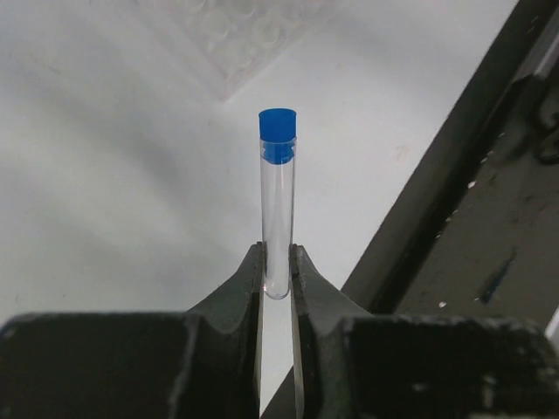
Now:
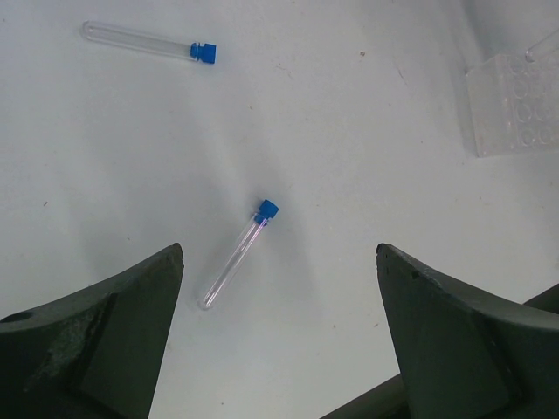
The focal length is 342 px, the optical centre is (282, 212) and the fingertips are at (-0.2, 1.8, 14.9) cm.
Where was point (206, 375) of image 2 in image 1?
out of view
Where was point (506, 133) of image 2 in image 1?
[215, 61]
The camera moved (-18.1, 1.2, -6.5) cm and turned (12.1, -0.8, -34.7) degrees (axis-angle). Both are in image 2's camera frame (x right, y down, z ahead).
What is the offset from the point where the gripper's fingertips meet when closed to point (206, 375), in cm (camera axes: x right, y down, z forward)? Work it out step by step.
Match in image 1: out of view, so can't triangulate
Depth ≈ 23.5 cm
Right of the camera = (x − centre x) × depth / focal length = (206 − 282) × 23.5 / 342 = -5.2 cm
Down from the camera = (y − centre y) × depth / focal length = (375 − 212) × 23.5 / 342 = 11.2 cm
From the fingertips = (right, down, depth) − fingertips = (-5.2, 11.2, 23.5) − (-0.2, 1.8, 14.9) = (-5.0, 9.4, 8.6) cm
Would closing now pinch that exact spot? no
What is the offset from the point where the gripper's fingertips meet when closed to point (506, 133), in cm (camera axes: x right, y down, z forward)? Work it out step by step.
Match in image 1: (215, 61)
Lens distortion: small
With the camera's turn undone = (215, 61) rotated by (-12.1, 0.8, 34.7) degrees = (295, 129)
Disparity in x = 295 − 506 = -211 px
Pixels from centre = 295 − 282 = 13 px
Depth = (focal length × move right − pixels from centre × move ahead) / disparity = (342 × (-18.1) − 13 × (-6.5)) / (-211) = (-6190.2 − (-84.5)) / (-211) = -6105.7 / (-211) = 28.9 cm
Right of the camera ≈ 19.1 cm
Down from the camera ≈ -6.8 cm
From the fingertips = (right, down, depth) − fingertips = (19.1, -6.8, 28.9) − (-0.2, 1.8, 14.9) = (19.3, -8.6, 14.0) cm
Would closing now pinch that exact spot? no
